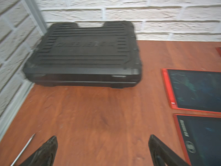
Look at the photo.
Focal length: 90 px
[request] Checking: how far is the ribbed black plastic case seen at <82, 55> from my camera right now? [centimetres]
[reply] It's about 29 centimetres away.
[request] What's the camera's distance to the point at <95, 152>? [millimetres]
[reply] The point at <95, 152> sits about 221 millimetres away.
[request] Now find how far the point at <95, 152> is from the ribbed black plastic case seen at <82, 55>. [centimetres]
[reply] ~26 centimetres
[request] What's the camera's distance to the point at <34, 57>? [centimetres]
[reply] It's about 29 centimetres away.
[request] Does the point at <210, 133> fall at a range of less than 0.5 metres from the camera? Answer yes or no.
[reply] yes
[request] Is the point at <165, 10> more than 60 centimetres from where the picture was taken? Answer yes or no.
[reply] no
